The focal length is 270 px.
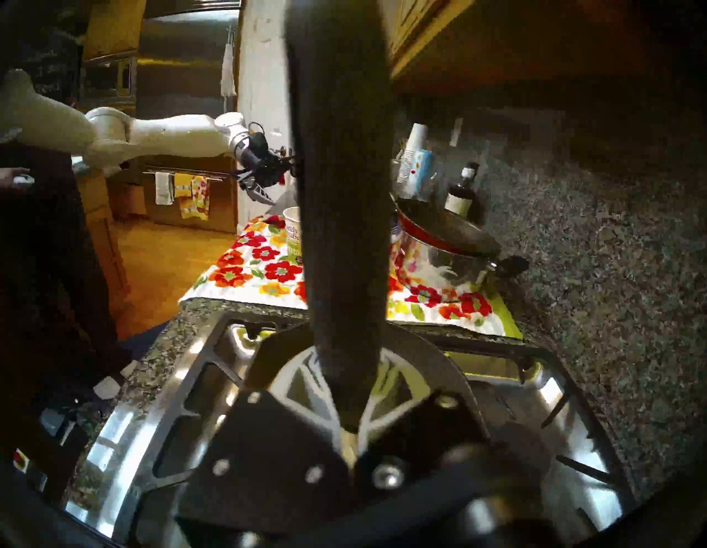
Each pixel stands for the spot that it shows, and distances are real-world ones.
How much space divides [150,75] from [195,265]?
5.457 feet

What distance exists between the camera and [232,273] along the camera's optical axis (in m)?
0.457

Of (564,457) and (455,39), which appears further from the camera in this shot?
(455,39)

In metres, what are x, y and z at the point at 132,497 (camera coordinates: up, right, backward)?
(-0.164, -0.157, -0.142)

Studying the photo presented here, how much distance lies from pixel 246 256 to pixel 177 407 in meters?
0.336

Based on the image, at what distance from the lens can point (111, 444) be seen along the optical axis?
0.632 ft

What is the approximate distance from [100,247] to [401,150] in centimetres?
168.0

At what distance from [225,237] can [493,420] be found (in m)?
2.606

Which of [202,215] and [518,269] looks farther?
[202,215]

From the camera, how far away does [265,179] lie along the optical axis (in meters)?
0.587

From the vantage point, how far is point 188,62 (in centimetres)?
177.7

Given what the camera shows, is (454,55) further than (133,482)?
Yes

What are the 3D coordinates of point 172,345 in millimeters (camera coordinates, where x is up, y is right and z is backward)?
(-91, -218, -311)

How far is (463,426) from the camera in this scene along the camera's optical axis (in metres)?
0.063

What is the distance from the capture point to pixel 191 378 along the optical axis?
9.65 inches

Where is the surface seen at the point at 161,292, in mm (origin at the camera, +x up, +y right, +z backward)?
(-138, -1250, -1673)

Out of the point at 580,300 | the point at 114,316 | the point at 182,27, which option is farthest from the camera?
the point at 182,27

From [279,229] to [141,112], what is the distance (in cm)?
243.1

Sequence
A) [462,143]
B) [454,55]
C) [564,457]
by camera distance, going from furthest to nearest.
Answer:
[462,143] > [454,55] > [564,457]

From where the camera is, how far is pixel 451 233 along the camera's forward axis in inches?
21.31

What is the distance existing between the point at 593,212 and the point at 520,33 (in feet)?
1.005

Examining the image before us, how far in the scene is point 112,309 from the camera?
1.373 m

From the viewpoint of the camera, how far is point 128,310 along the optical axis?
1.480 m
